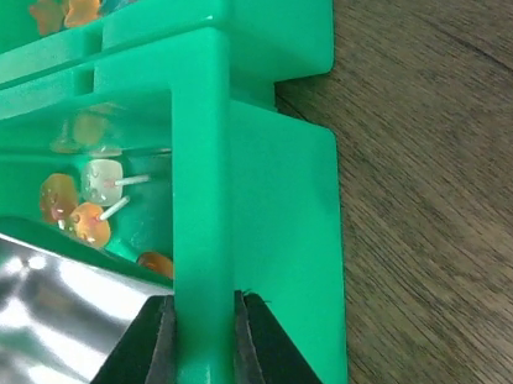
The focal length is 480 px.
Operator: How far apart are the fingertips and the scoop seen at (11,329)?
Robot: 8.2 centimetres.
